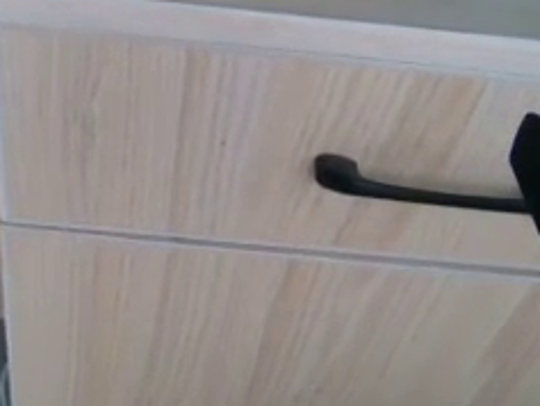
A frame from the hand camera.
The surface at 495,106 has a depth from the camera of 0.348 m.
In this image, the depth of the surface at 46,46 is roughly 0.305 m.
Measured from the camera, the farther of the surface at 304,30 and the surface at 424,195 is the surface at 424,195.
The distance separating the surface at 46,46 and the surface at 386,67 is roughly 0.144 m.
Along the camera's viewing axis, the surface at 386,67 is 0.324 m out.
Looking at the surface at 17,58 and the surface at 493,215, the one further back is the surface at 493,215.
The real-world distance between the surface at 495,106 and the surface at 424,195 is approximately 0.053 m.
